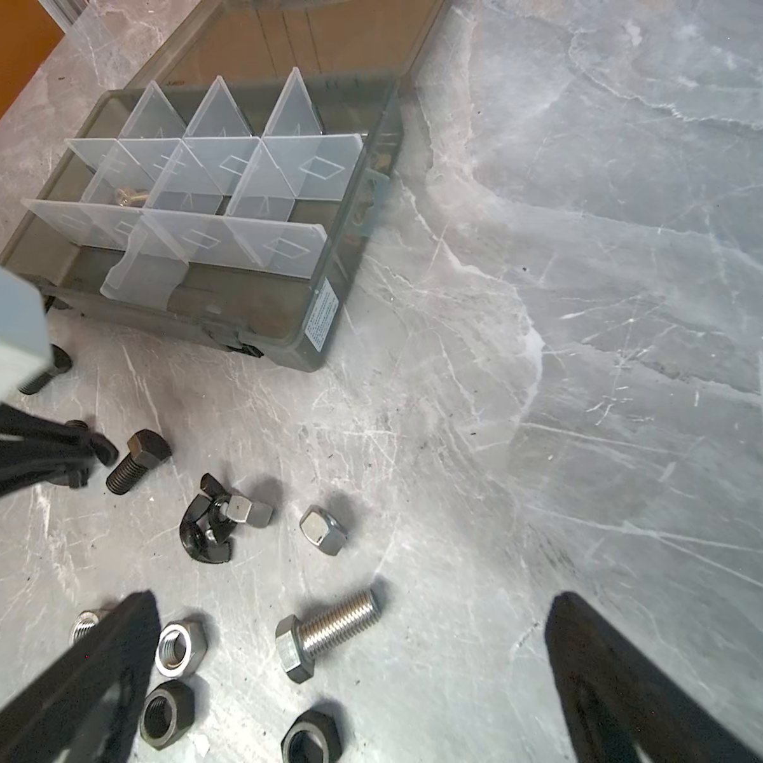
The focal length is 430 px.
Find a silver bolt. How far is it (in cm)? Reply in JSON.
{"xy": [324, 627], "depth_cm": 20.5}
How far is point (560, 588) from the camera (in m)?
0.194
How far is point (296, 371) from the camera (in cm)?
28.1
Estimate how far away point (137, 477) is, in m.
0.280
